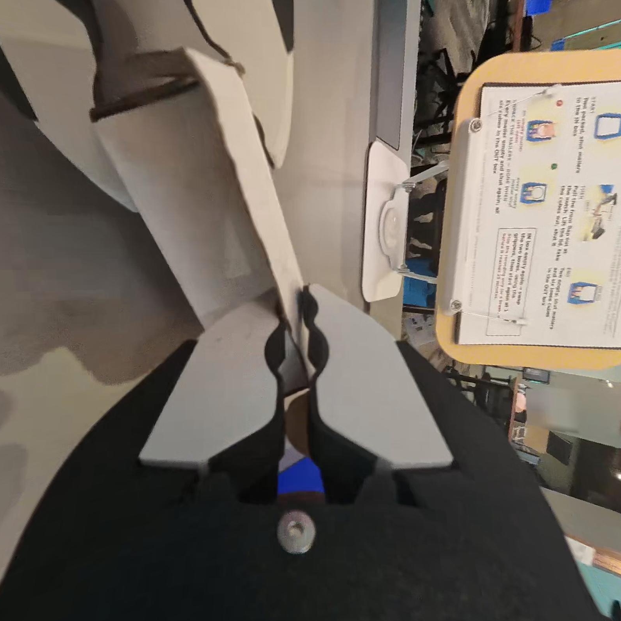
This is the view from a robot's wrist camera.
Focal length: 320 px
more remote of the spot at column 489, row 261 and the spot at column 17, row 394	The spot at column 489, row 261.
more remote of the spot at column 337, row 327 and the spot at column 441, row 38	The spot at column 441, row 38.
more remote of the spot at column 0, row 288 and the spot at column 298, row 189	The spot at column 298, row 189.
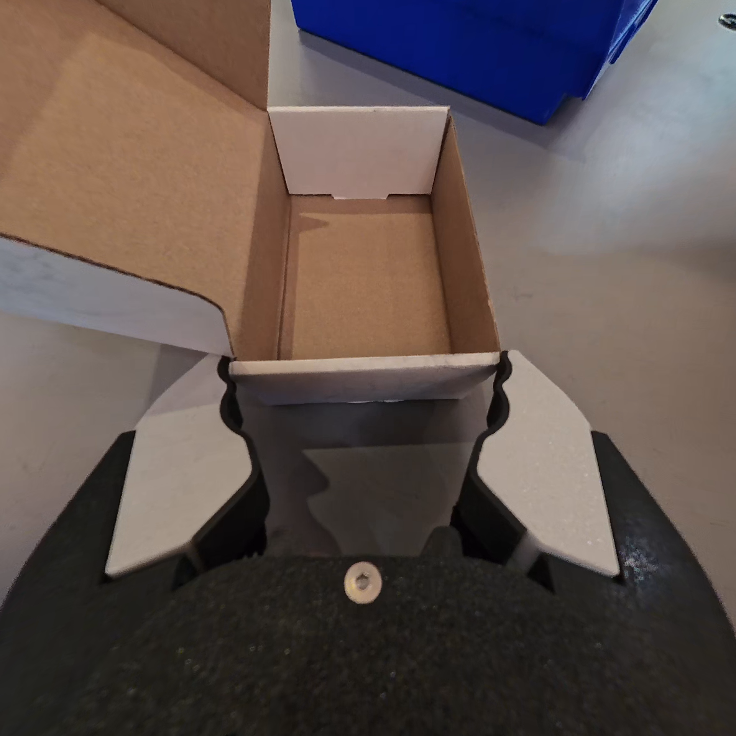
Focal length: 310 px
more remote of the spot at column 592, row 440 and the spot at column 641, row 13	The spot at column 641, row 13.
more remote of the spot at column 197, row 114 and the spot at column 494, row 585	The spot at column 197, row 114.
